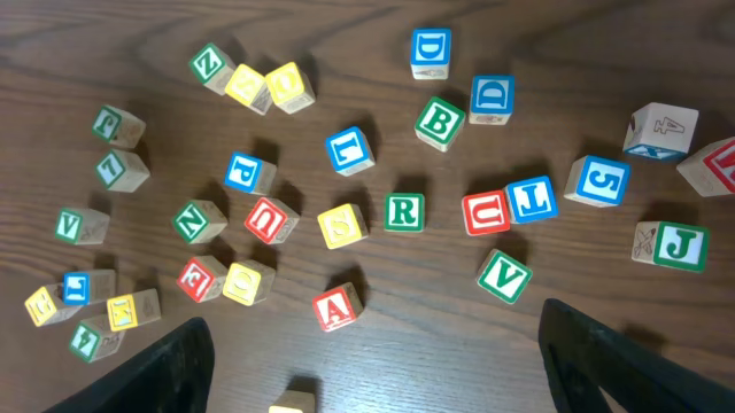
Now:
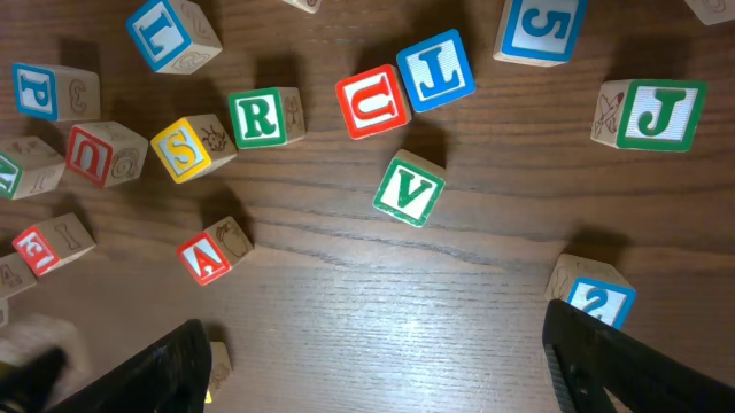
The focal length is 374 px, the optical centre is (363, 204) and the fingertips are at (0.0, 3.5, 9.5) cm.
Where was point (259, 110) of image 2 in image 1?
[405, 206]
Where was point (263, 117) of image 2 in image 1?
[408, 211]
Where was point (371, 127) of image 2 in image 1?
[483, 229]
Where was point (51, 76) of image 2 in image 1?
[258, 163]
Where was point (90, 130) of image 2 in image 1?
[271, 202]
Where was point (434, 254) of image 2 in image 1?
[512, 333]
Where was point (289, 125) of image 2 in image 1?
[423, 220]
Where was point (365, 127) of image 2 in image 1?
[479, 228]
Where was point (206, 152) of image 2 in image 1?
[358, 229]
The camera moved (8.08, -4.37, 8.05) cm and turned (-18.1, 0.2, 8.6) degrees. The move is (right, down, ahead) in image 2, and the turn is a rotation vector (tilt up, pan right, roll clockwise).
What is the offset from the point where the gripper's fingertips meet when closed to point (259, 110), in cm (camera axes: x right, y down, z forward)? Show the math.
Match in image 1: (405, 206)
Lens distortion: small
Corrected for the turn = (405, 206) rotated by (18.1, -0.2, -8.6) degrees = (396, 78)
Disparity in x = 396 - 259 = 137 px
Pixels from centre = 396 - 363 = 33 px
Depth = (focal length * move right - pixels from centre * move ahead) / disparity = (374 * 8.08 - 33 * 8.05) / 137 = (3021.92 - 265.65) / 137 = 2756.27 / 137 = 20.1 cm
Right of the camera = (x - centre x) * depth / focal length = (259 - 363) * 20.1 / 374 = -5.6 cm
Down from the camera = (y - centre y) * depth / focal length = (110 - 204) * 20.1 / 374 = -5.1 cm
From the fingertips = (right, down, depth) - fingertips = (-5.6, -5.1, 20.1) - (0.0, 3.5, 9.5) = (-5.6, -8.6, 10.6) cm
Between the fingers? no
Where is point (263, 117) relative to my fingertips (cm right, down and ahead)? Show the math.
Match in image 1: (408, 211)
Lens distortion: small
Corrected for the turn = (408, 211) rotated by (18.1, -0.2, -8.6) degrees = (400, 83)
Disparity in x = 400 - 263 = 137 px
Pixels from centre = 400 - 363 = 37 px
Depth = (focal length * move right - pixels from centre * move ahead) / disparity = (374 * 8.08 - 37 * 8.05) / 137 = (3021.92 - 297.85) / 137 = 2724.07 / 137 = 19.9 cm
Right of the camera = (x - centre x) * depth / focal length = (263 - 363) * 19.9 / 374 = -5.3 cm
Down from the camera = (y - centre y) * depth / focal length = (117 - 204) * 19.9 / 374 = -4.6 cm
From the fingertips = (right, down, depth) - fingertips = (-5.3, -4.6, 19.9) - (0.0, 3.5, 9.5) = (-5.3, -8.1, 10.4) cm
Between the fingers? no
